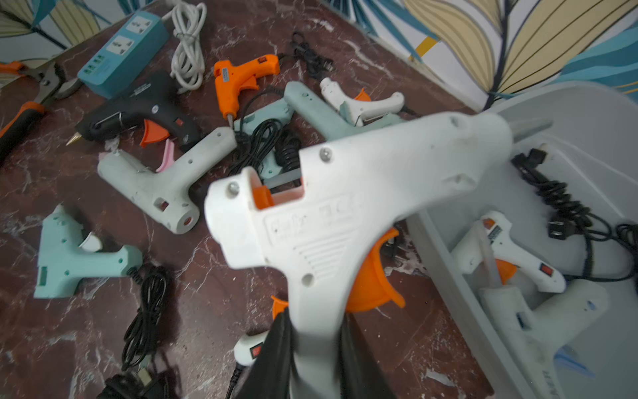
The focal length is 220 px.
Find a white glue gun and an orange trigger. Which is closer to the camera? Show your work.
White glue gun: pixel (515, 259), depth ≈ 27.8 cm
Orange trigger: pixel (156, 133), depth ≈ 33.2 cm
Comparison: 27.8 < 33.2
Closer to the camera: white glue gun
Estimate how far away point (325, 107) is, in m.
0.31
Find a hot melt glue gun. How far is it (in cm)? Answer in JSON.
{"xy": [311, 236], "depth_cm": 7.4}
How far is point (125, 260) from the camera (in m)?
0.26
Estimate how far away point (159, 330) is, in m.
0.27
